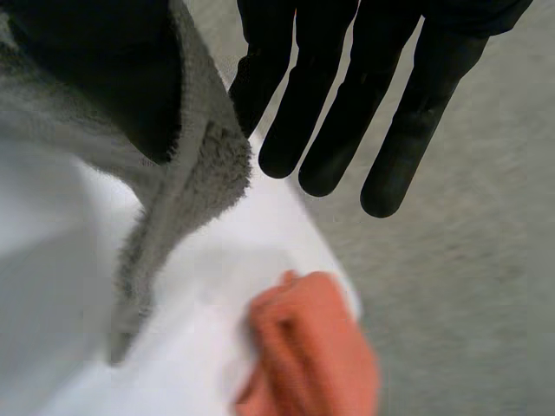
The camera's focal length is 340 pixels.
- The spot at pixel x=355, y=257 nearer to the lens than the spot at pixel x=468, y=80?
- No.
- Distance to the spot at pixel x=436, y=403 exceeds distance to the spot at pixel x=484, y=277 by how much? No need to be exact.
- 10 centimetres.
- How far does the spot at pixel x=427, y=388 lie from the point of view of this shot? No need to be exact.
- 72 centimetres.
- Tell me how far it is between the spot at pixel x=42, y=202 and the spot at pixel x=484, y=277. No need to be exact.
- 68 centimetres.
- Tell me the distance from the viewpoint to the spot at pixel x=42, y=202. No need to be exact.
- 24 centimetres.
